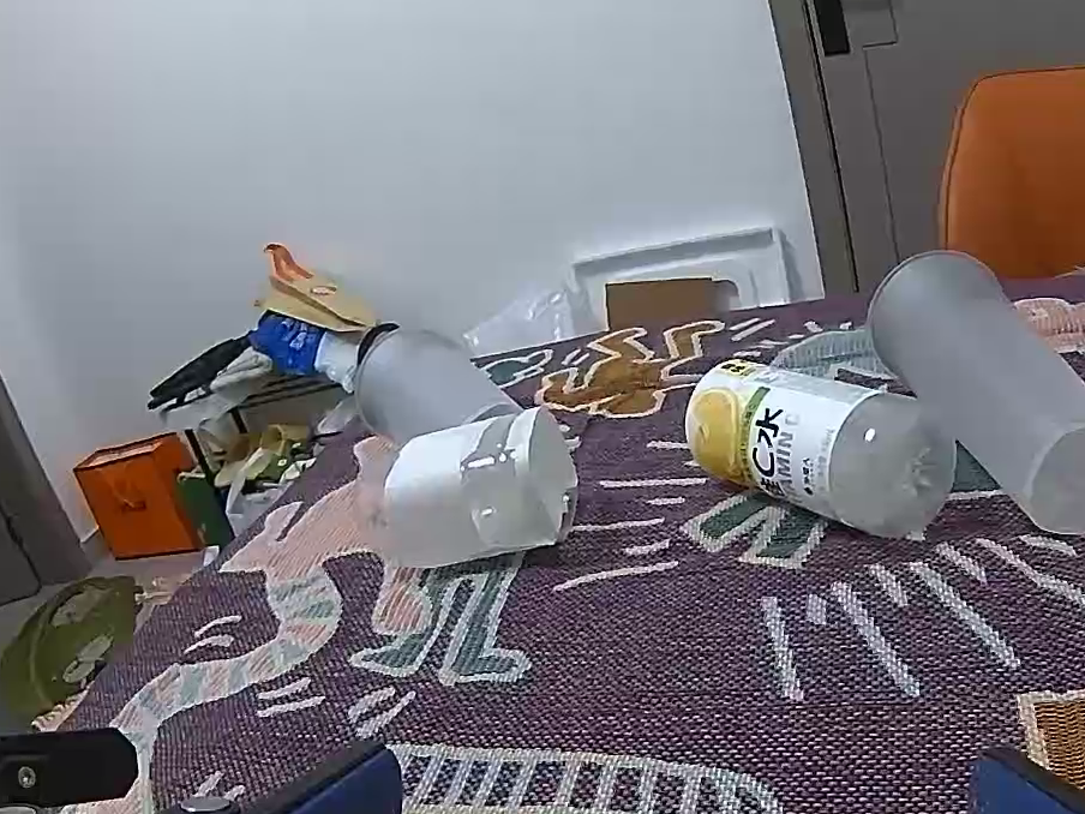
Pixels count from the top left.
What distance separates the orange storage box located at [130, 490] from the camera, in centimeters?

Its depth is about 225.4 cm.

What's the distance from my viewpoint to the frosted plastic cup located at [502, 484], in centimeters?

Depth: 41.4 cm.

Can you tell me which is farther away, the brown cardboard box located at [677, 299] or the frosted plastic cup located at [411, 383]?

The brown cardboard box is farther.

